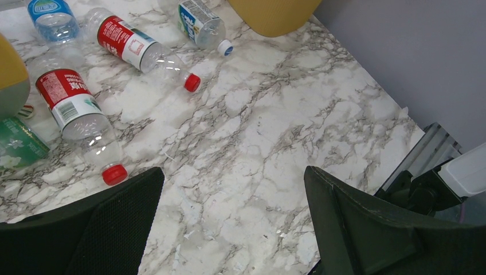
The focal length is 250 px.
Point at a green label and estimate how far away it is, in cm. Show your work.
Position in the image: (24, 148)
Edge pixels: (24, 124), (24, 166)
Size in pixels = 166 - 124 = 42 px
Physical size ≈ 5.8 cm
Depth = focal length × physical size / size in pixels = 250 × 5.8 / 42 = 34.5 cm
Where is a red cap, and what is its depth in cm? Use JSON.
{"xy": [115, 174], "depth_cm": 35.3}
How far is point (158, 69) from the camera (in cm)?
45.9
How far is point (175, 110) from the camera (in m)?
0.470
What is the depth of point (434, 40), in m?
0.576
